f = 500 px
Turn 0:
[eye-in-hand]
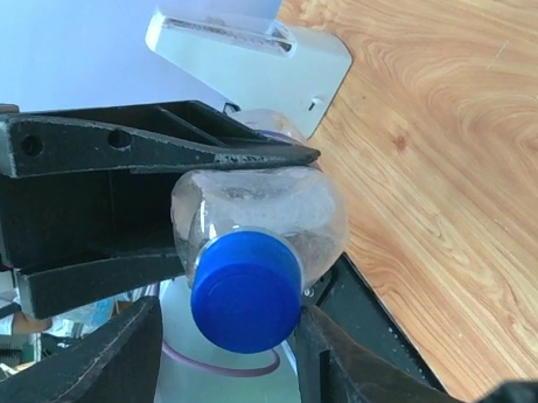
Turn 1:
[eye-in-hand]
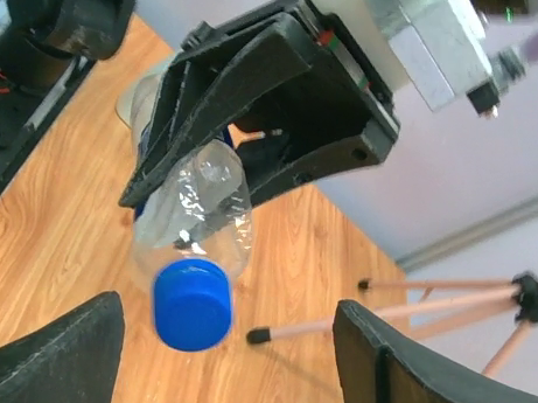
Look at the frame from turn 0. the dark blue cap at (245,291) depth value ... 13.0cm
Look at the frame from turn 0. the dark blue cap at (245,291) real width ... 2.9cm
